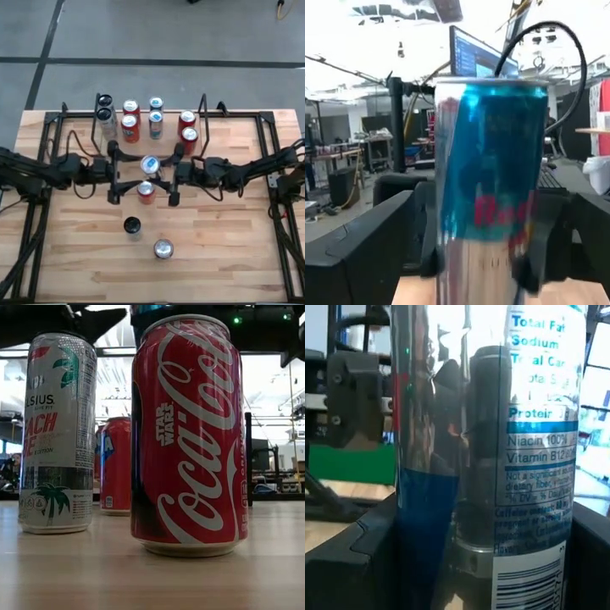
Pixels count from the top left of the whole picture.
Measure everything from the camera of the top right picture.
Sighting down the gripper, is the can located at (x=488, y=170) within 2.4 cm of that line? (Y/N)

Y.

